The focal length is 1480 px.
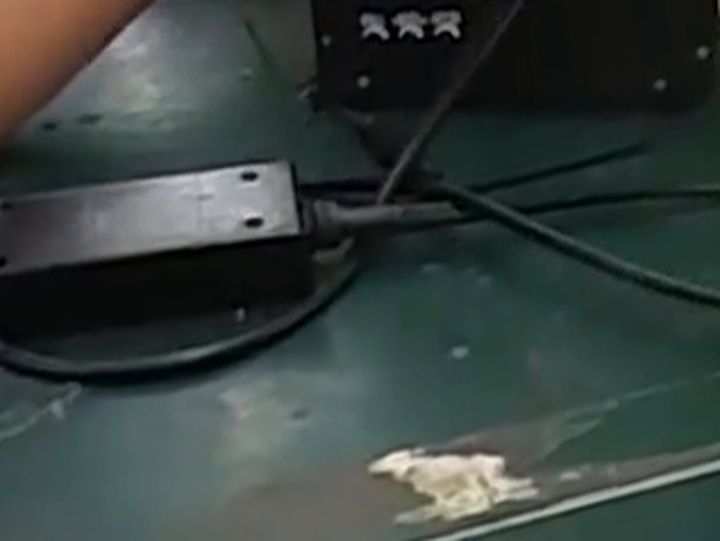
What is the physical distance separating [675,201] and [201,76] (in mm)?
250

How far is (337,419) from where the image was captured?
495 millimetres

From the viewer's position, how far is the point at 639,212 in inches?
22.78

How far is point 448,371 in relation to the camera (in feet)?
1.683

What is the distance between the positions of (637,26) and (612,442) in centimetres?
23.2

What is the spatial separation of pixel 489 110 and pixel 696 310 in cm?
18.6

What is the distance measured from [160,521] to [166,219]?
13.0 cm

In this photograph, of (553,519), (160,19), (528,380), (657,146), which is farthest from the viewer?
(160,19)

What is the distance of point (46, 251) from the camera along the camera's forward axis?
21.09 inches

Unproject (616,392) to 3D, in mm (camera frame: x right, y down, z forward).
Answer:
(86, 41, 497)

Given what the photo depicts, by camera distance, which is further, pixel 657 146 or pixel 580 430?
pixel 657 146

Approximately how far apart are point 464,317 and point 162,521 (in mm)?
139

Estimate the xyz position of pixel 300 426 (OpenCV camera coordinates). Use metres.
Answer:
(-0.019, 0.051, 0.496)

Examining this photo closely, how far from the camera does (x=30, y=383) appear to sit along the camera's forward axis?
52.6cm

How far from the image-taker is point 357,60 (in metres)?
0.668

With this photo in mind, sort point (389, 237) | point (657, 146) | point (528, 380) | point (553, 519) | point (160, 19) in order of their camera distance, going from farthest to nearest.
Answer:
point (160, 19) → point (657, 146) → point (389, 237) → point (528, 380) → point (553, 519)

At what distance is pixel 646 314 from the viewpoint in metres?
0.522

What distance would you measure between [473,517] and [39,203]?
214mm

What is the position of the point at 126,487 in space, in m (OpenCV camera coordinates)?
(-0.072, 0.067, 0.478)

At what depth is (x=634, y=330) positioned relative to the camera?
20.41 inches

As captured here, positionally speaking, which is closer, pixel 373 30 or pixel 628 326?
pixel 628 326

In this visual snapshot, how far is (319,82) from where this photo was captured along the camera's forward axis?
67.8cm

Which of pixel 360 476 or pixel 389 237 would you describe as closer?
pixel 360 476
